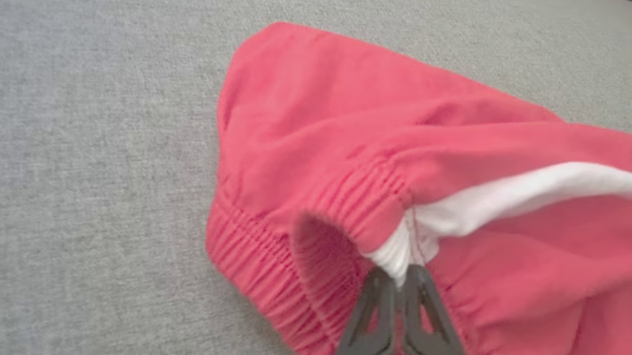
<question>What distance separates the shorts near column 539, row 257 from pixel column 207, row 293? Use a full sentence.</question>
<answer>A string stretched from the shorts near column 539, row 257 to pixel column 207, row 293 would measure 101 millimeters.</answer>
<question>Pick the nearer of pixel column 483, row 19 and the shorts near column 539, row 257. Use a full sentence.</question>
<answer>Of pixel column 483, row 19 and the shorts near column 539, row 257, the one in front from the camera's view is the shorts near column 539, row 257.</answer>
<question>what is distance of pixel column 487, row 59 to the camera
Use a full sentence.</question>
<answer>The range from the camera to pixel column 487, row 59 is 262 millimeters.</answer>
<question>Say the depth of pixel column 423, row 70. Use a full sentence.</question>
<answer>From the viewpoint of this photo, pixel column 423, row 70 is 181 millimeters away.</answer>
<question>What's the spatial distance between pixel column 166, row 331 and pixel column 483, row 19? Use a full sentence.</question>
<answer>The direct distance between pixel column 166, row 331 and pixel column 483, row 19 works out to 280 millimeters.</answer>
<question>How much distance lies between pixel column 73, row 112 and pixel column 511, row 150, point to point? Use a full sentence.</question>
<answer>The segment joining pixel column 73, row 112 and pixel column 511, row 150 has a length of 149 millimeters.</answer>
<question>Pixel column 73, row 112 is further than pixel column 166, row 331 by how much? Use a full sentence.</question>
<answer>Pixel column 73, row 112 is more remote from the camera than pixel column 166, row 331 by 42 millimeters.</answer>
